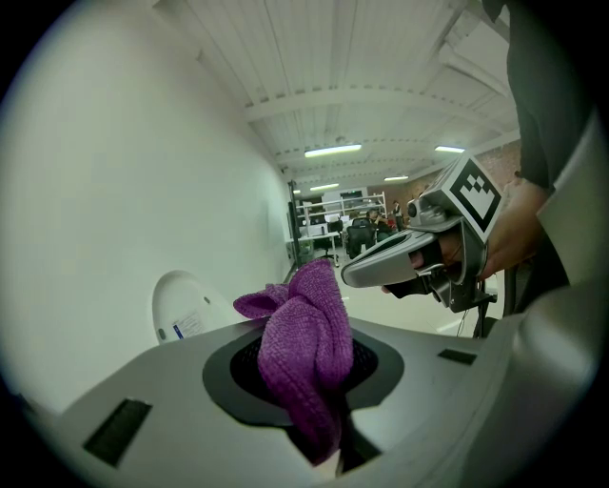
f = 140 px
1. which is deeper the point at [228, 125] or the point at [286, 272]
the point at [286, 272]
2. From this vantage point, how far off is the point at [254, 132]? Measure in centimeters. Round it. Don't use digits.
one hundred ninety-eight centimetres
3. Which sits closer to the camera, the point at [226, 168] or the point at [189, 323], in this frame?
the point at [189, 323]
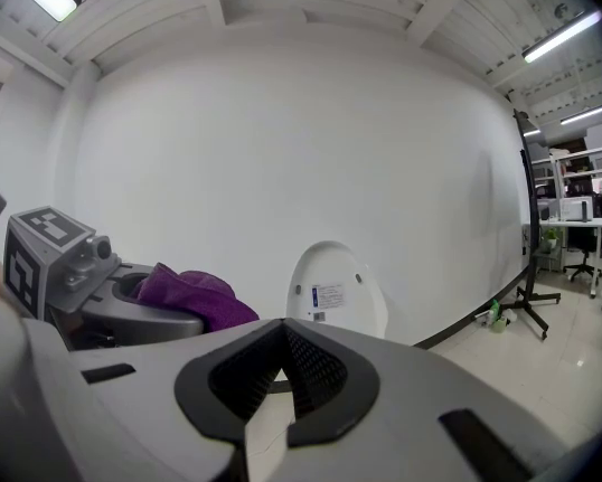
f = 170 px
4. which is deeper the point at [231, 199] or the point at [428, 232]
the point at [428, 232]
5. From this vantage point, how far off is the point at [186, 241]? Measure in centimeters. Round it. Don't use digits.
sixty centimetres
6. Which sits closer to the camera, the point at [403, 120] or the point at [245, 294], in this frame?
the point at [245, 294]
